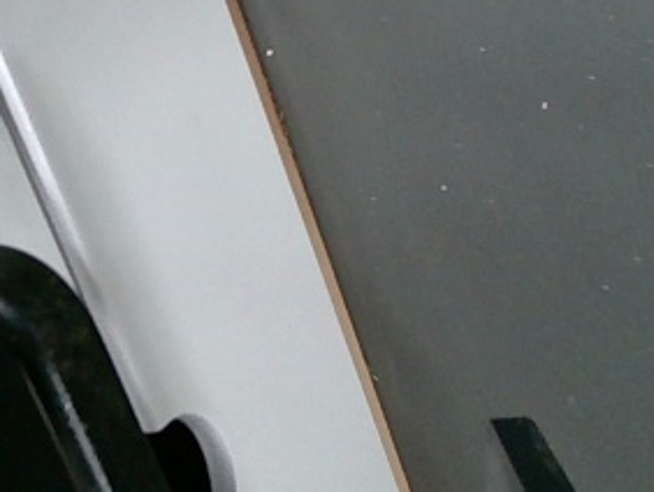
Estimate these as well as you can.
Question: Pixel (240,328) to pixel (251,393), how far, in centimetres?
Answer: 2 centimetres.

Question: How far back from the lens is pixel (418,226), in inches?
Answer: 12 inches.

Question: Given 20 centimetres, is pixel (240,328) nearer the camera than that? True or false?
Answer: False.

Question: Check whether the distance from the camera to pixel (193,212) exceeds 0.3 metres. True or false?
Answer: False.

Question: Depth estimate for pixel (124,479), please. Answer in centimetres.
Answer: 16 centimetres.

